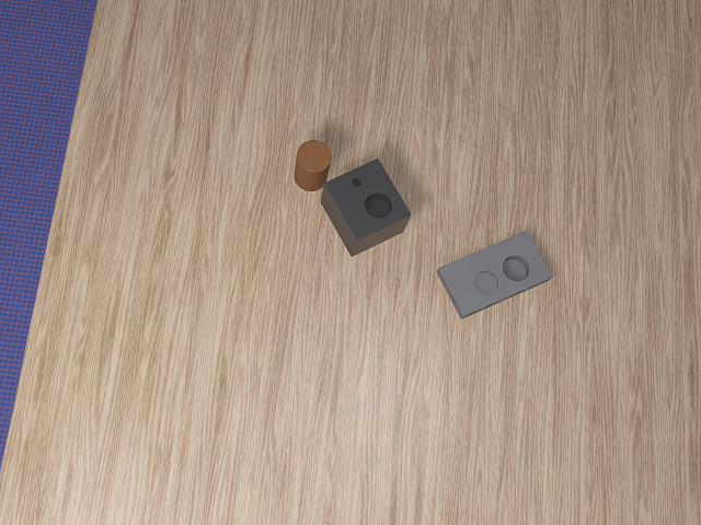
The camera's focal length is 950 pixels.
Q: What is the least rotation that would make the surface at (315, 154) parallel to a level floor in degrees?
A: About 0°.
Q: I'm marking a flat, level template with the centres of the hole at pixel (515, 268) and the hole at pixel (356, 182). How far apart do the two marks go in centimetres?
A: About 19.7 centimeters.
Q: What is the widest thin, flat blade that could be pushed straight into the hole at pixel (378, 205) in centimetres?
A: About 3.0 centimeters.
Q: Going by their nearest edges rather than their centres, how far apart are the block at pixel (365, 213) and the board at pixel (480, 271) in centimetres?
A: About 5.8 centimeters.
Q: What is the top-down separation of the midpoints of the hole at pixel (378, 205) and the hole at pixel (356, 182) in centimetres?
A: About 3.5 centimeters.
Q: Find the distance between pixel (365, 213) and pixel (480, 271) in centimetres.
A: About 14.6 centimeters.
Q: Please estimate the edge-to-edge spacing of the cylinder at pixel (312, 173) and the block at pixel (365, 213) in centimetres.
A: About 1.4 centimeters.
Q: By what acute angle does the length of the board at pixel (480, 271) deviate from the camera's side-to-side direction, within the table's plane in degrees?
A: About 26°.
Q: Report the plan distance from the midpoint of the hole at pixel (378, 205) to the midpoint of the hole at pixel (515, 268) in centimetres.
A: About 16.7 centimeters.
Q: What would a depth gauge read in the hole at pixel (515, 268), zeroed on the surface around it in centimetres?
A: About 1.4 centimeters.
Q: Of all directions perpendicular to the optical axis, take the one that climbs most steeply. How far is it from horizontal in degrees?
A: About 20°.
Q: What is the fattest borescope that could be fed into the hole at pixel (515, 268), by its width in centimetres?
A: About 3.0 centimeters.
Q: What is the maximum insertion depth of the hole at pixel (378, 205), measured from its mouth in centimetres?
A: About 1.9 centimeters.
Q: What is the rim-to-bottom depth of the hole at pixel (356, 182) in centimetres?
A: About 0.8 centimeters.
